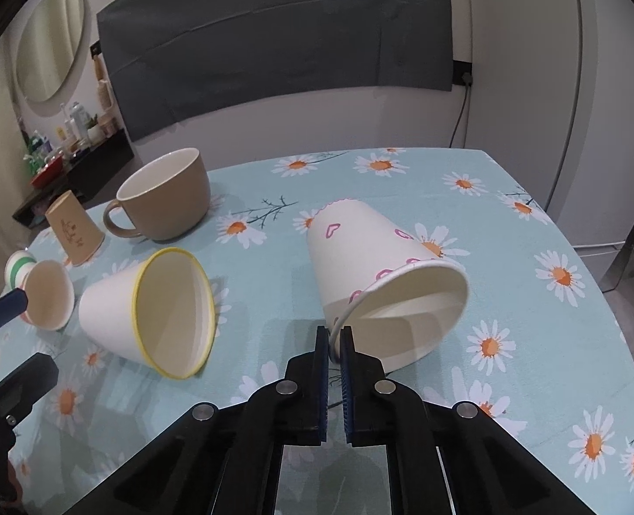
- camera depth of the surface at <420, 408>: 64 mm
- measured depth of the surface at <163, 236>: 241 mm
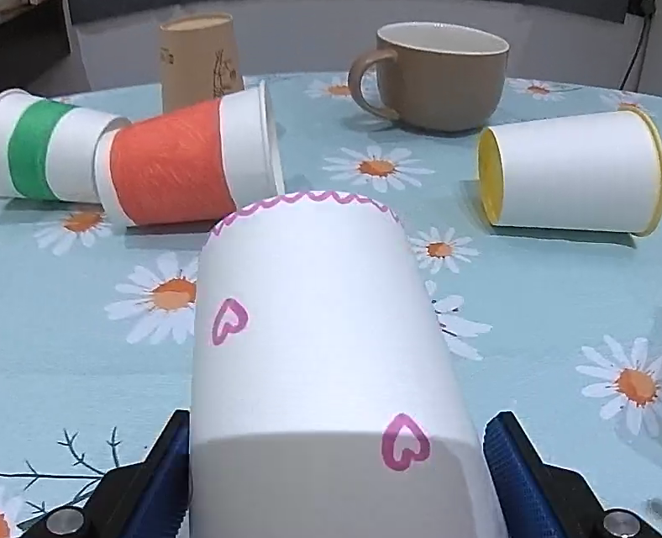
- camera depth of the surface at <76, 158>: 258 mm
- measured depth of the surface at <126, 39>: 920 mm
